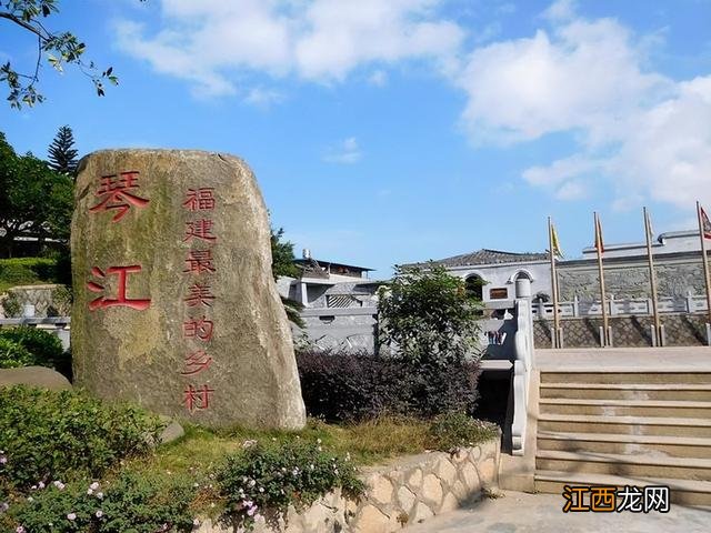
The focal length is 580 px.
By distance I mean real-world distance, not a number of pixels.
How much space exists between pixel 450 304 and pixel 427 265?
0.67 meters

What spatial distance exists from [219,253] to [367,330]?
2.55 metres

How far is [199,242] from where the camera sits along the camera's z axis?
17.2 ft

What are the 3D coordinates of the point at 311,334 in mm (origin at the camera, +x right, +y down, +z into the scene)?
(-601, 935, 7895)

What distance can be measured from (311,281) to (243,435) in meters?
22.1

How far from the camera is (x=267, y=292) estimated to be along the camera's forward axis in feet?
16.9

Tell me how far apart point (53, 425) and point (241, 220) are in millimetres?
2305

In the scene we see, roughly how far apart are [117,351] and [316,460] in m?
2.42

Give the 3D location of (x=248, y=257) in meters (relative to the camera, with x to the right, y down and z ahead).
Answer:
(-0.96, -0.08, 5.18)

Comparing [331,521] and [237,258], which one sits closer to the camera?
[331,521]

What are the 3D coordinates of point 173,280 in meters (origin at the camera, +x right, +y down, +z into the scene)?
(-1.65, 0.13, 5.23)

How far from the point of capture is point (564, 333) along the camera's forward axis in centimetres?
1728

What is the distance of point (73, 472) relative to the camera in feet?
11.8

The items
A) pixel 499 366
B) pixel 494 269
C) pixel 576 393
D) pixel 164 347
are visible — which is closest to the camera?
pixel 164 347

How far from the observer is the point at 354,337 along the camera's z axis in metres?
7.29

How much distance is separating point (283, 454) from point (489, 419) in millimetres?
4026

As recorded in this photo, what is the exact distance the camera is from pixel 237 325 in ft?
16.6

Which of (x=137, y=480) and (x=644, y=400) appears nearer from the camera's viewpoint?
(x=137, y=480)

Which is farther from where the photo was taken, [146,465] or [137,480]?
[146,465]

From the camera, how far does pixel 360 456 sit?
183 inches

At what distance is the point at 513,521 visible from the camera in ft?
14.4

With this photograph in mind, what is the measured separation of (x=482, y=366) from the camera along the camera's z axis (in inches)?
296

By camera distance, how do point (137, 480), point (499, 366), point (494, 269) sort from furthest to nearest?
point (494, 269)
point (499, 366)
point (137, 480)
